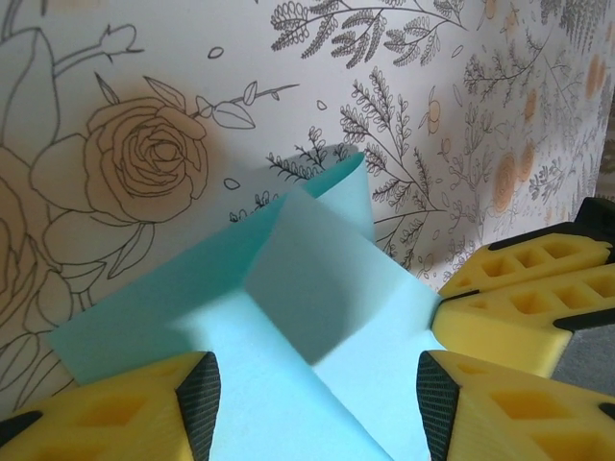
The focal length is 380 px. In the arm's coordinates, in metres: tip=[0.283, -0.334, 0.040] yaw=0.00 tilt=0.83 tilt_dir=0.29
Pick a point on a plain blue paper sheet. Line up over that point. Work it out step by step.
Plain blue paper sheet: pixel (314, 322)
Going straight down, the gripper lands at: (278, 346)
Error right in the image ~ 0.008 m
Error up in the image ~ 0.006 m
Image right, in the arm's axes = (cos(yaw), sin(yaw)) = (cos(0.00), sin(0.00)) = (1.000, 0.000)
Image up, in the arm's axes = (-sin(yaw), cos(yaw)) = (0.000, 1.000)
Move = error right * image right + error up * image up = 0.008 * (1.000, 0.000) + 0.006 * (0.000, 1.000) = (0.008, 0.006) m
Goal = tip + move = (0.283, -0.334) + (0.008, 0.006) = (0.291, -0.328) m
Distance to move = sqrt(0.008**2 + 0.006**2) = 0.010 m
Lined up to begin with (within 0.02 m)? 0.010 < 0.02, so yes
